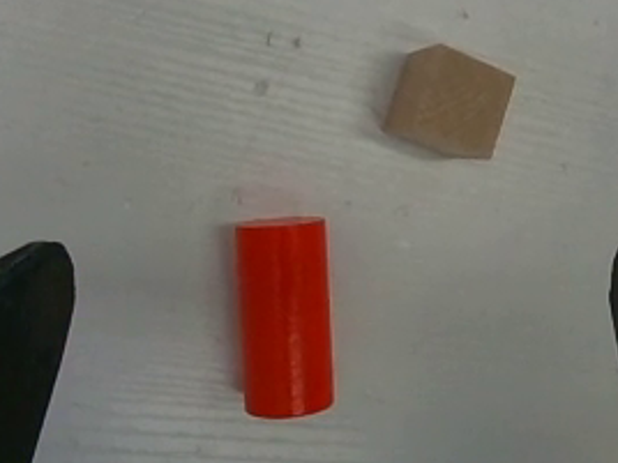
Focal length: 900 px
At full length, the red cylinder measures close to 5.1 cm.
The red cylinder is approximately 2.3 cm in width.
